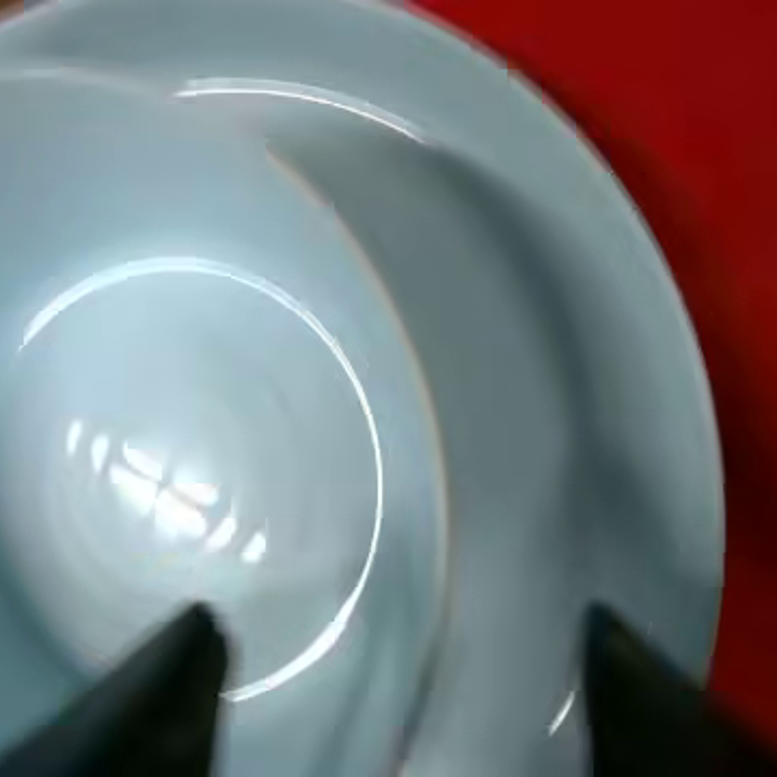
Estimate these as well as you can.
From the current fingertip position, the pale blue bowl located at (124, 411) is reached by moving 5.7 centimetres left, 0.6 centimetres up and 5.5 centimetres forward.
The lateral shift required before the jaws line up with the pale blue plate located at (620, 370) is 3.7 centimetres right.
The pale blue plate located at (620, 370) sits 11.7 centimetres from the camera.
